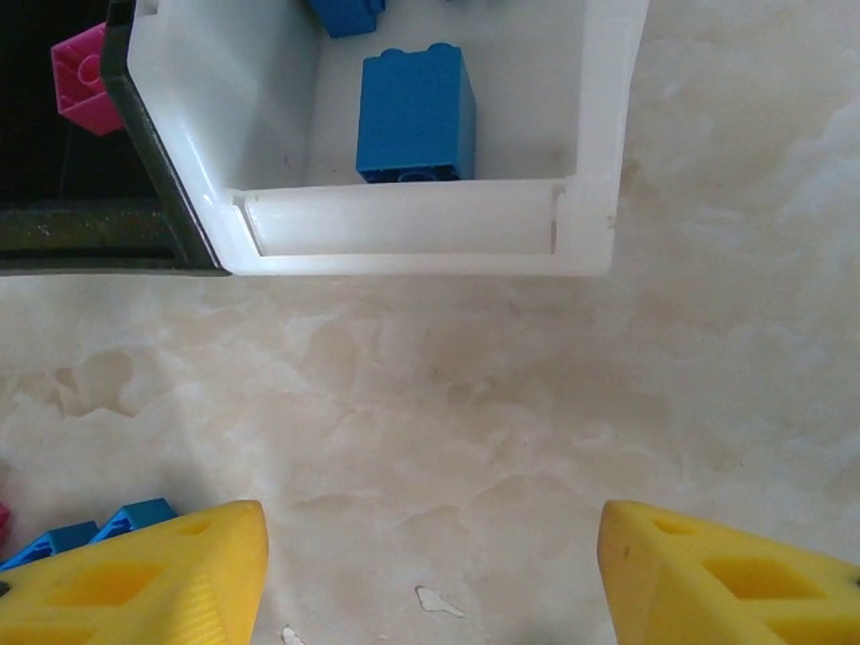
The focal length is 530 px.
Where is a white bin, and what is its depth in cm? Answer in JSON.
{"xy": [249, 93], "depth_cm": 16.5}
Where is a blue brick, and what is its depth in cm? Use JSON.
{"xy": [67, 538], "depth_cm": 18.8}
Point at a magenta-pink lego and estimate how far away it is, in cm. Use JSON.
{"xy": [85, 104], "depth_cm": 20.5}
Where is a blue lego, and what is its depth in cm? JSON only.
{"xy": [417, 121], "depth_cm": 15.9}
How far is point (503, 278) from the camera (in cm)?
18.1
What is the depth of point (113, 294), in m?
0.22
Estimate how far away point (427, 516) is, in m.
0.17
